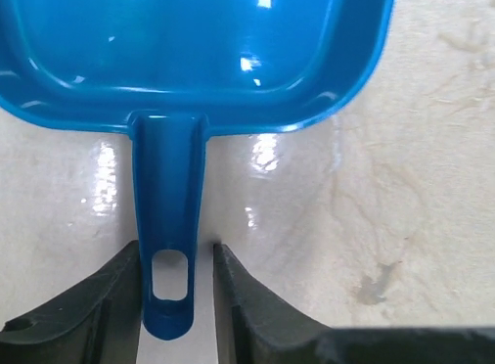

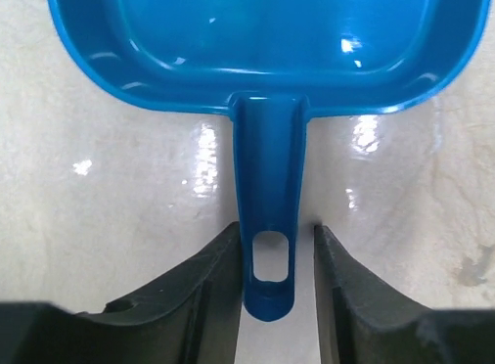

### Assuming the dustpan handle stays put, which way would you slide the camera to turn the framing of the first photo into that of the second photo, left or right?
Left

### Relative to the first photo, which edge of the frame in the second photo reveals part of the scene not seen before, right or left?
Left

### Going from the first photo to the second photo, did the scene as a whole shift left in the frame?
No

